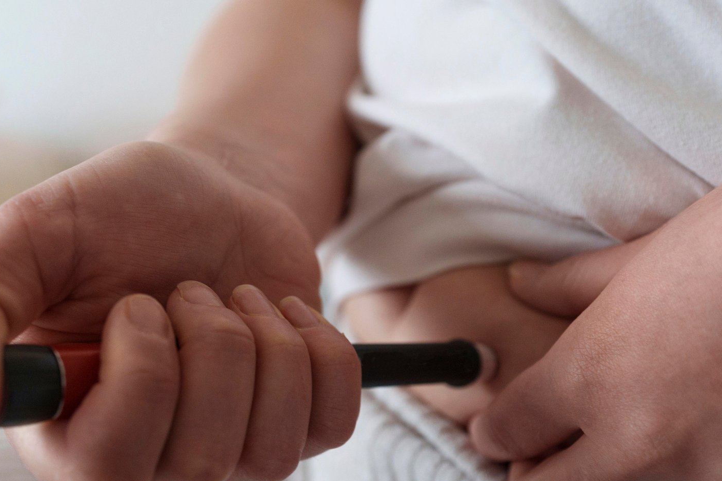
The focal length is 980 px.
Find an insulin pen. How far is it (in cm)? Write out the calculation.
Position in the image: (81, 361)
Edge pixels: (5, 382), (493, 361)
Apparent size = sqrt((493 - 5)**2 + (382 - 361)**2) = 488 px
Physical size ~ 14.0 cm
Distance = focal length * physical size / apparent size = 980 * 14.0 / 488 = 28.1 cm
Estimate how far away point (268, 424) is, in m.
0.306
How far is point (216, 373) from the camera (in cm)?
29.4
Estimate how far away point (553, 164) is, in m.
0.393
